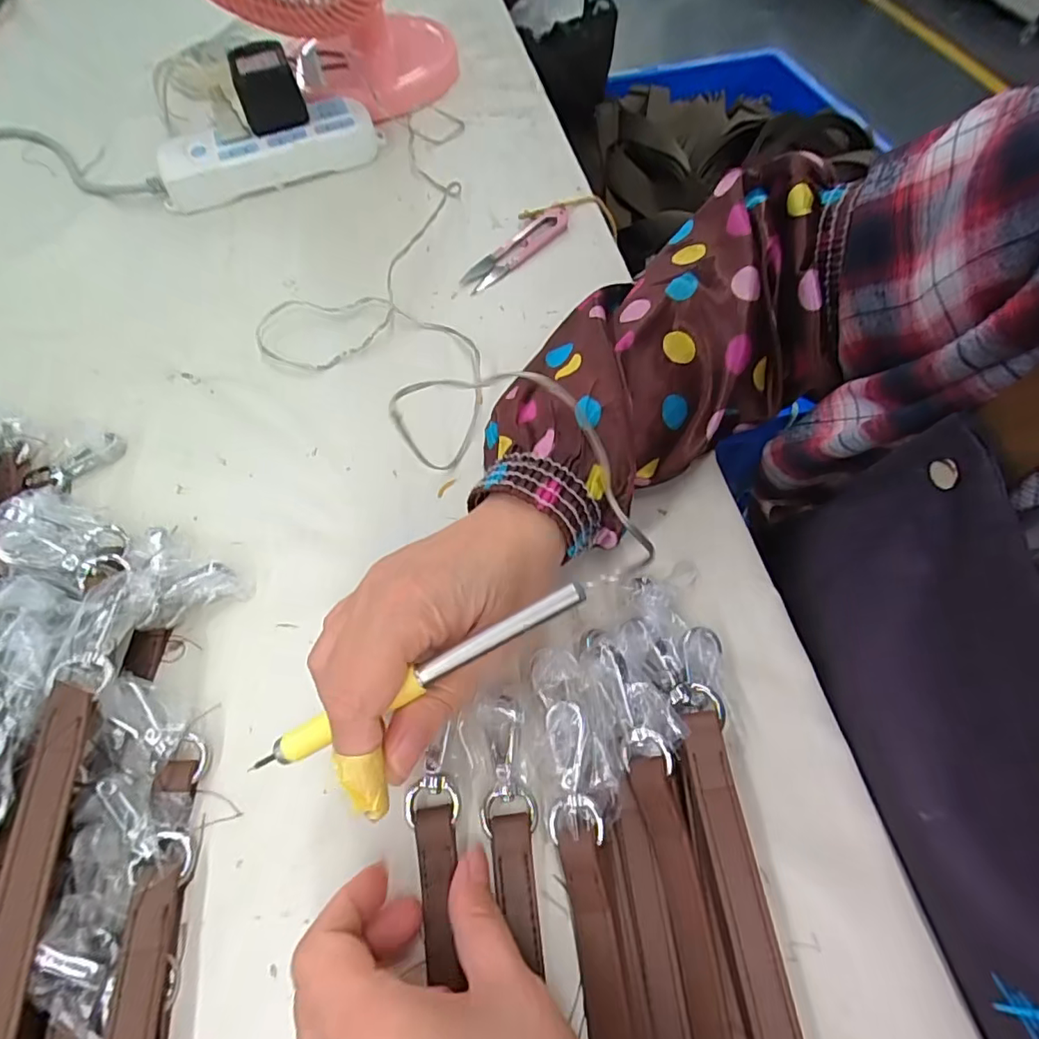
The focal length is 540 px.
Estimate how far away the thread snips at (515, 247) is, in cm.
41.1
